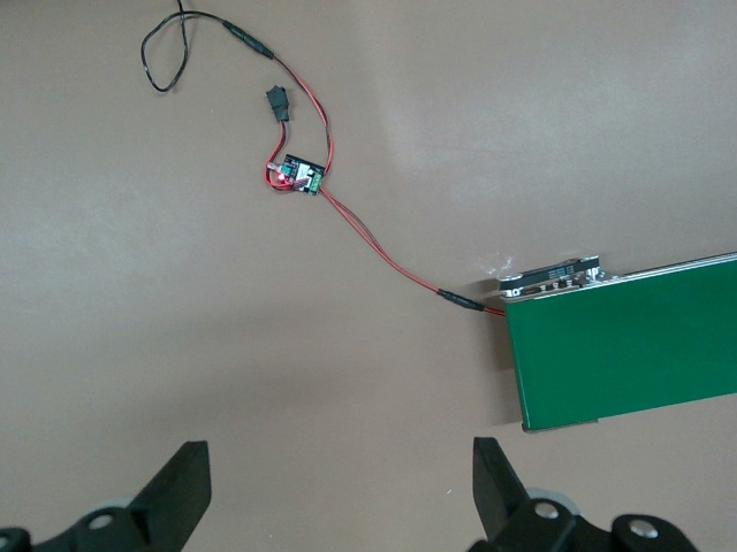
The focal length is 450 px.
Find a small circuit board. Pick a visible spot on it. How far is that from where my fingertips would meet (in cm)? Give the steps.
Where the fingertips would meet: at (344, 449), depth: about 16.4 cm
Small circuit board: at (297, 171), depth: about 52.5 cm
Forward = object depth - fingertip depth = 52.5 - 16.4 = 36.1 cm
Right of the fingertips: about -7.7 cm
Down from the fingertips: about -19.1 cm
Straight-line distance = sqrt(forward^2 + right^2 + down^2) = sqrt(36.1^2 + (-7.7)^2 + (-19.1)^2) = 41.6 cm
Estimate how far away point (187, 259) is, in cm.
55.2
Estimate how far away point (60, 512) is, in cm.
60.2
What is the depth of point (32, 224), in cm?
55.1
